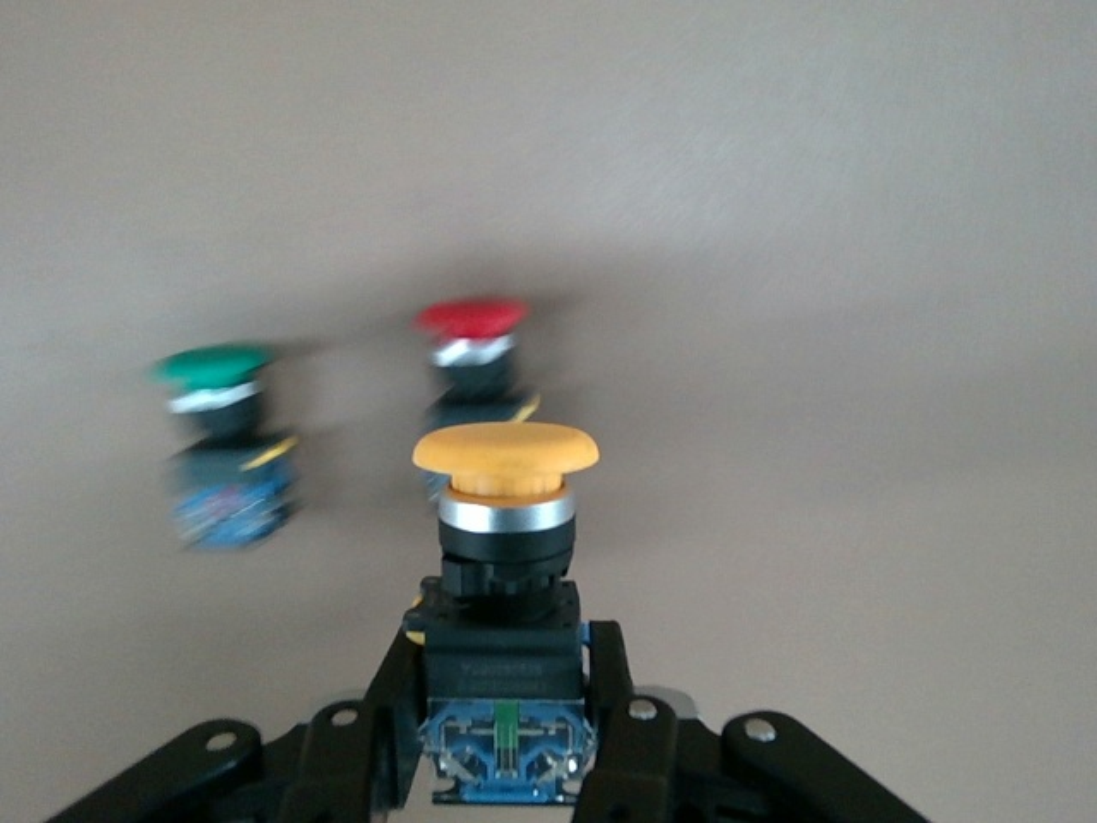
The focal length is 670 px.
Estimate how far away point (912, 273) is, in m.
0.264
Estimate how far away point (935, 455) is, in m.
0.282
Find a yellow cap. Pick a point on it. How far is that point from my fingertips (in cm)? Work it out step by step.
Where the fingertips would meet: at (509, 655), depth ≈ 16.4 cm
Yellow cap: at (497, 462), depth ≈ 13.3 cm
Ahead = object depth - fingertip depth = 13.3 - 16.4 = -3.1 cm
Right of the fingertips ≈ 0.0 cm
Down from the fingertips ≈ -5.0 cm
Total distance = sqrt(ahead^2 + right^2 + down^2) = sqrt((-3.1)^2 + 0.0^2 + (-5.0)^2) = 5.9 cm
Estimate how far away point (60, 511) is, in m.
0.306
